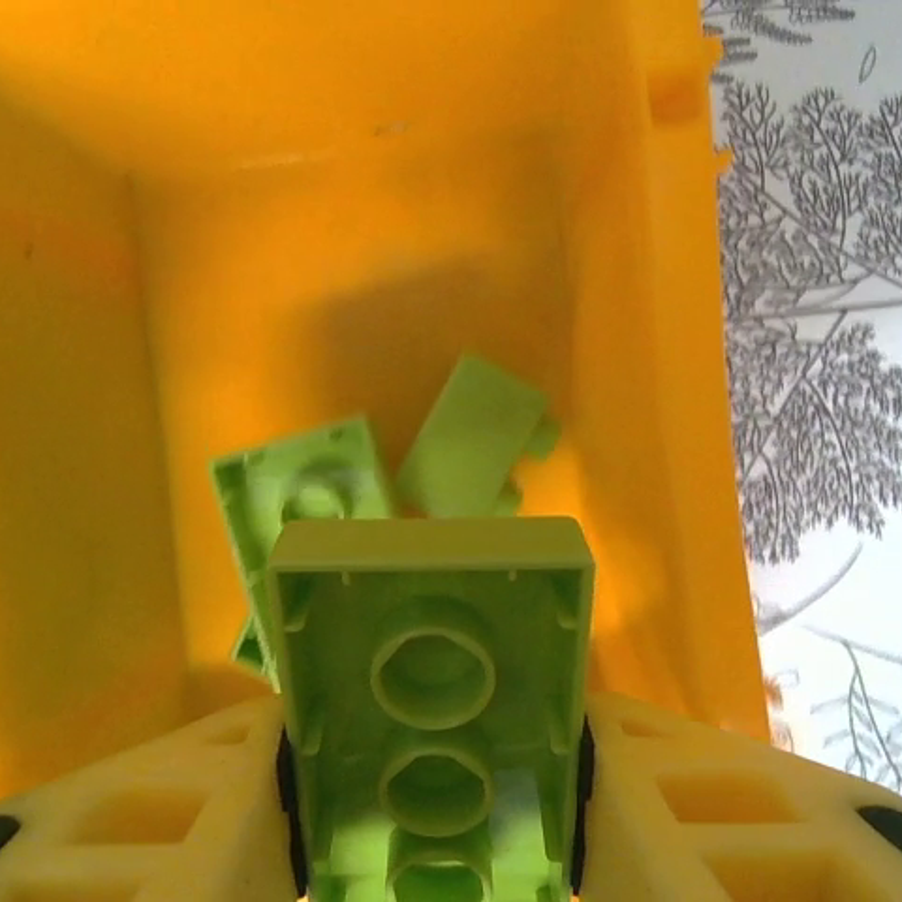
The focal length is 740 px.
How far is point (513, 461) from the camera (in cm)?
14.0
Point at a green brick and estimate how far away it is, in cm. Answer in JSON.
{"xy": [320, 474], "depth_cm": 13.5}
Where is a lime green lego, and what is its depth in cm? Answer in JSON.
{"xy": [429, 637], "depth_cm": 7.4}
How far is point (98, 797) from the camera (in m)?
0.067
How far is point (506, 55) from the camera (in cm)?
13.4
